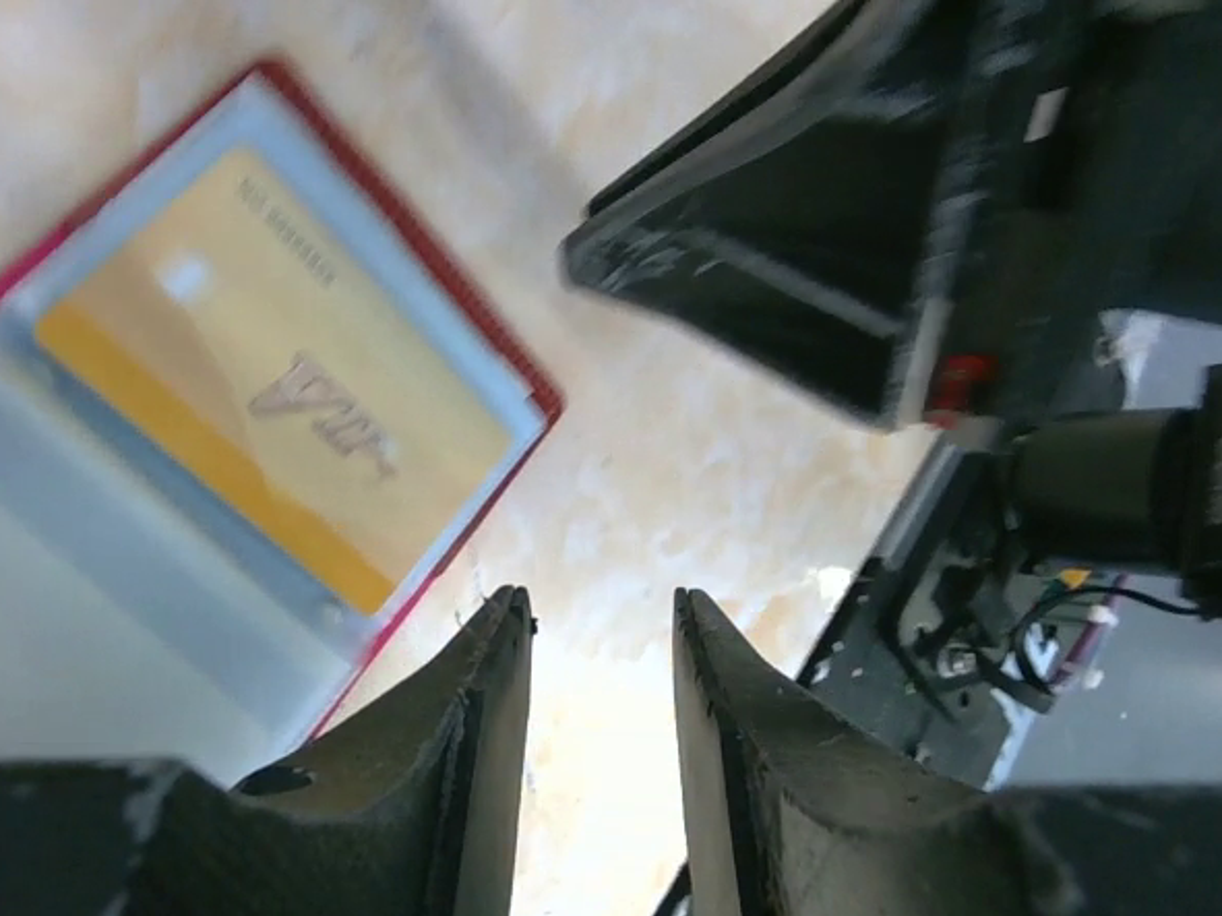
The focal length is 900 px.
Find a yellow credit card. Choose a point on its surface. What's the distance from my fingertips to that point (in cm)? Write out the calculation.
Where the fingertips would meet: pixel (599, 612), depth ≈ 14.9 cm
Yellow credit card: pixel (234, 336), depth ≈ 17.8 cm
Ahead = object depth - fingertip depth = 17.8 - 14.9 = 2.9 cm
Right of the fingertips ≈ -7.3 cm
Down from the fingertips ≈ -5.1 cm
Distance = sqrt(ahead^2 + right^2 + down^2) = sqrt(2.9^2 + (-7.3)^2 + (-5.1)^2) = 9.4 cm
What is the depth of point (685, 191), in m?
0.166
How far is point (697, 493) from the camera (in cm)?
26.9
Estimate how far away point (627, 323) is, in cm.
25.0
